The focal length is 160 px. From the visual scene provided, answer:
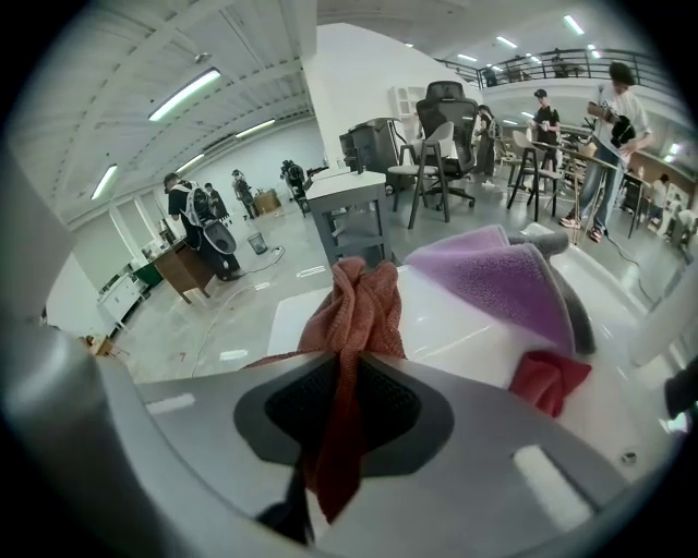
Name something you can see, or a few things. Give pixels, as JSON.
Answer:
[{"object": "red towel", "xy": [546, 377]}, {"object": "rust-red towel", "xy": [354, 311]}]

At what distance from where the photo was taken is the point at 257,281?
1712mm

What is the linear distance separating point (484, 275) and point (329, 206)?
0.78 meters

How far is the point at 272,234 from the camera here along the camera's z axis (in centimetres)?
287.7

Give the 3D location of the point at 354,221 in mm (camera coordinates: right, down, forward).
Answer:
(43, -384, 1227)

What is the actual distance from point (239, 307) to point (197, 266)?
0.89 meters

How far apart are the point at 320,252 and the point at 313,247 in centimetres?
18.1

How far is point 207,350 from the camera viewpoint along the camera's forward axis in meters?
1.06

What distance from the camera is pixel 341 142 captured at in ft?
6.92

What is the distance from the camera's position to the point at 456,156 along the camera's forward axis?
3.644ft

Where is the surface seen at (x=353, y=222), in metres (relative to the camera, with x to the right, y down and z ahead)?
(0.035, -0.371, 1.212)

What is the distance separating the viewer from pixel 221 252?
1632 millimetres

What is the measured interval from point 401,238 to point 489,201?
1327 millimetres

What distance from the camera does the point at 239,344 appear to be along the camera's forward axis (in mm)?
1068

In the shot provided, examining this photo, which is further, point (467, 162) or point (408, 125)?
point (408, 125)

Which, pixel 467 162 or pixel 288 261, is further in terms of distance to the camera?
pixel 288 261

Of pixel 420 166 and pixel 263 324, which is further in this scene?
pixel 263 324

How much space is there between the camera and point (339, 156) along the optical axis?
225.3 cm
